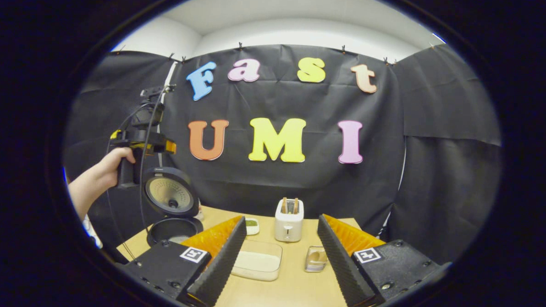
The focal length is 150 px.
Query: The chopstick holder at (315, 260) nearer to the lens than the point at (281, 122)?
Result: yes
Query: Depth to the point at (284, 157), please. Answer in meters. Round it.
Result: 0.92 meters
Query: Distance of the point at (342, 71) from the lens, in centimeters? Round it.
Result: 84 centimeters
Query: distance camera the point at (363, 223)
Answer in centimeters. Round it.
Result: 82 centimeters
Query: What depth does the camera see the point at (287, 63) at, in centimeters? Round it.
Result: 88 centimeters
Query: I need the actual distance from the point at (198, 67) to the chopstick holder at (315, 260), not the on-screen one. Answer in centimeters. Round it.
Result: 149 centimeters
